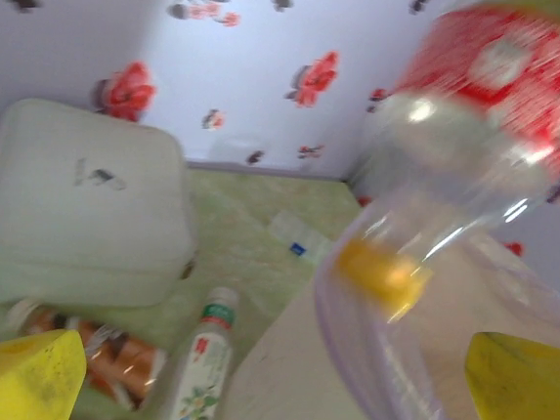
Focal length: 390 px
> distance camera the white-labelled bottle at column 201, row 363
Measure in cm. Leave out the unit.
40.2
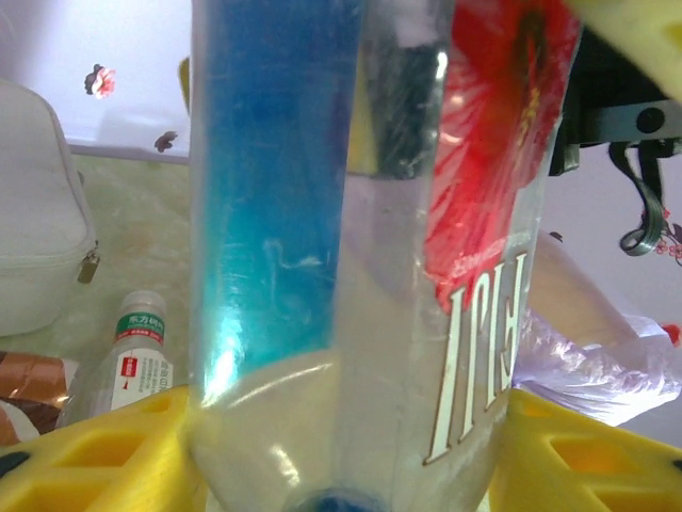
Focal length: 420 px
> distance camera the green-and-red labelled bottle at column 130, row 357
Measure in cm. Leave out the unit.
32.5
